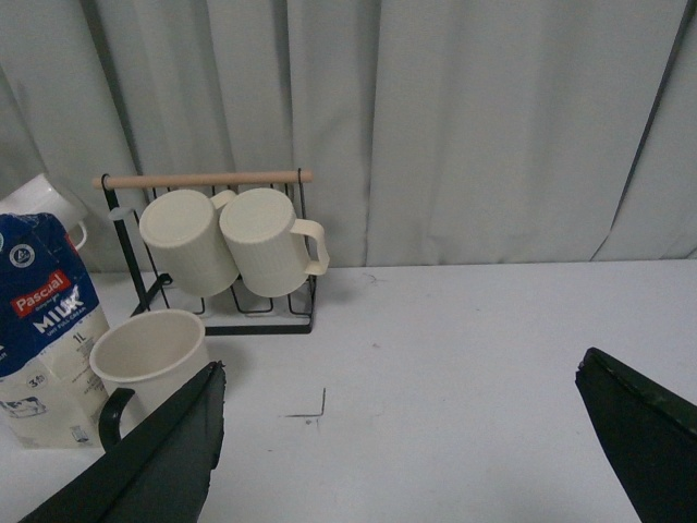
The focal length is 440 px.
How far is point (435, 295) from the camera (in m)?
0.572
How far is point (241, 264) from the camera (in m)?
0.444
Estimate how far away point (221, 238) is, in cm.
43.7
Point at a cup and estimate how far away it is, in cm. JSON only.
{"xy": [263, 229], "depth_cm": 41.6}
